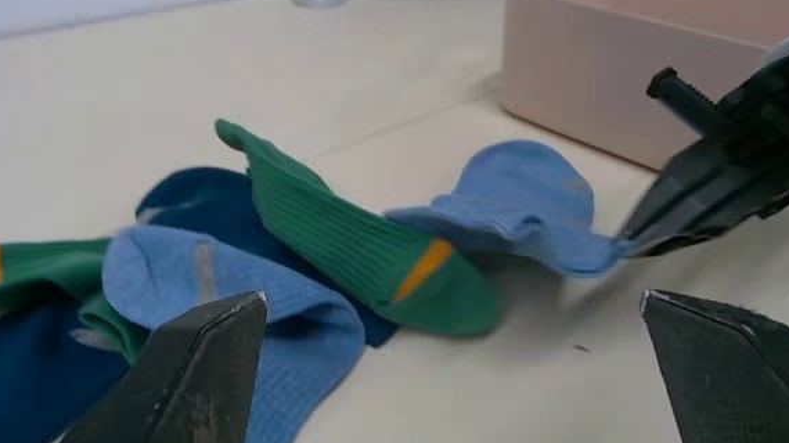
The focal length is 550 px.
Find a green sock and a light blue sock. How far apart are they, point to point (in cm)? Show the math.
Green sock: pixel (404, 273), depth: about 25.1 cm
Light blue sock: pixel (162, 270), depth: about 22.4 cm
Gap across the image: about 9.9 cm
Depth gap = 25.1 - 22.4 = 2.7 cm
Distance = sqrt(gap across the image^2 + depth gap^2) = sqrt(9.9^2 + 2.7^2) = 10.3 cm
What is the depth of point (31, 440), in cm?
20.8
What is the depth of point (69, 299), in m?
0.253
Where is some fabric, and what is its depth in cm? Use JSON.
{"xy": [208, 201], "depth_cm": 31.8}
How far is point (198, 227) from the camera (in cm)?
30.1
